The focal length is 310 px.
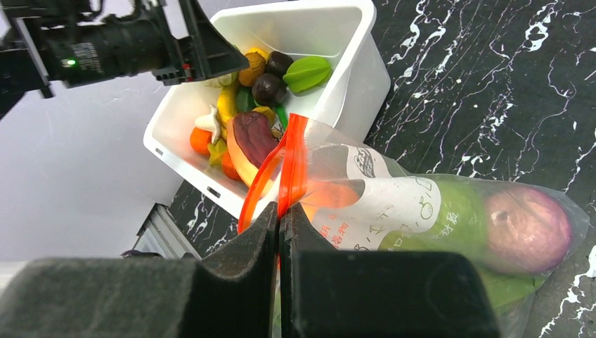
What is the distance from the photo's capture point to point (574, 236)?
0.286 meters

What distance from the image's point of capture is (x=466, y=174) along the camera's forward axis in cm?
36.8

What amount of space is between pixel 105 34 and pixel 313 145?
280mm

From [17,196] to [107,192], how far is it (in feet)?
0.496

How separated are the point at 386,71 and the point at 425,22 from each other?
12.5cm

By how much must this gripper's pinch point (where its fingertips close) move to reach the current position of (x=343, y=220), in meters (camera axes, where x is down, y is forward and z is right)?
(0.007, 0.007, 0.031)

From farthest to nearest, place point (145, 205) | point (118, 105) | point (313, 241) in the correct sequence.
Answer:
1. point (145, 205)
2. point (118, 105)
3. point (313, 241)

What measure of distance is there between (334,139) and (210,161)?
0.458 meters

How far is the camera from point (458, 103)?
1.333ft

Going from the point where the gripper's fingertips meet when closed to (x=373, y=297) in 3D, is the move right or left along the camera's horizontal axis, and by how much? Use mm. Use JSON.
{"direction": "right", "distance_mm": 16}

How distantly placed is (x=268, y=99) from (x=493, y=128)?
0.365m

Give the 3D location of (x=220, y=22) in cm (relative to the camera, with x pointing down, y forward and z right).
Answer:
(-30.3, 61.7, -15.9)

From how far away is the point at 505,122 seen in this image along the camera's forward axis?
14.31 inches

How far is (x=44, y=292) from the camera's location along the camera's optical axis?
32 mm

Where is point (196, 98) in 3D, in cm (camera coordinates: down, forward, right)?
(-15.8, 65.1, -21.8)

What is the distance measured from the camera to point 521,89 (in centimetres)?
36.7

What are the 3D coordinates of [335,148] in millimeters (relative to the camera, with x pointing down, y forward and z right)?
(-13, 170, 21)

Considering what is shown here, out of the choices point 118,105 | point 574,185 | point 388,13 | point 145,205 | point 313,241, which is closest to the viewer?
point 313,241

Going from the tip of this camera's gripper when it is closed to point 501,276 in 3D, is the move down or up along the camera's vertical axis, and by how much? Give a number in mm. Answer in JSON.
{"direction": "down", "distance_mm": 80}

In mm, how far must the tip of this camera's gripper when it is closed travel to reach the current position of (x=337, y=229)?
33

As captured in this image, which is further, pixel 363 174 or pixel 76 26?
pixel 76 26

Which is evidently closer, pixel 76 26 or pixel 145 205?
pixel 76 26

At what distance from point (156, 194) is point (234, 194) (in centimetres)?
46.6

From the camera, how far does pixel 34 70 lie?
0.271 m

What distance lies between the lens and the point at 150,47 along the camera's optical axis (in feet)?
1.083

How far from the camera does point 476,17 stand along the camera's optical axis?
437 millimetres

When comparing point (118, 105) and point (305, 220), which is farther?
point (118, 105)
